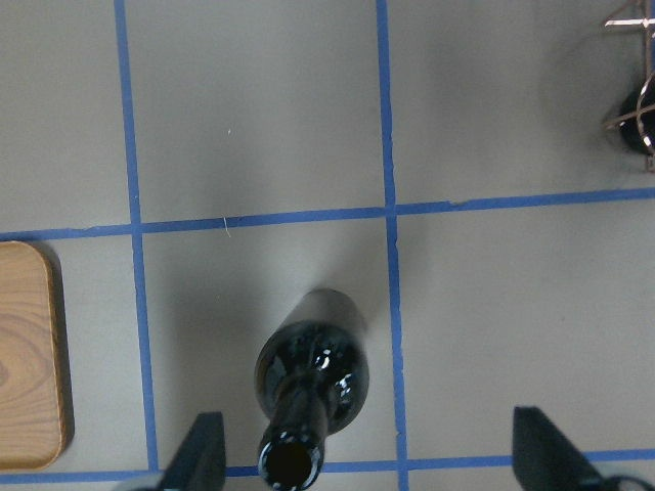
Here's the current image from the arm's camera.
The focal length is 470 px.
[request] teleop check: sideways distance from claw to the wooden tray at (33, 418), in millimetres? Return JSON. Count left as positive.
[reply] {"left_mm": 307}
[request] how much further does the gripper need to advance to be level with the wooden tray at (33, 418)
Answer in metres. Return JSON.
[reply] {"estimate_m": 0.296}
